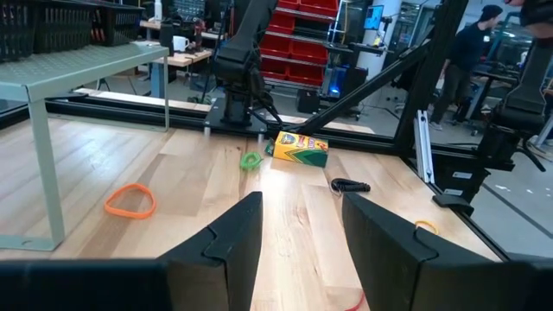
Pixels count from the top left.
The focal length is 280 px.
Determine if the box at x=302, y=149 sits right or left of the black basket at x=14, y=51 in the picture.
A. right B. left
A
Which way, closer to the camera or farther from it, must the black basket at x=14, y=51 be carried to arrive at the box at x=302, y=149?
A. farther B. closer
A
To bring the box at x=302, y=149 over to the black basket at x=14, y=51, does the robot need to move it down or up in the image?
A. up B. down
A
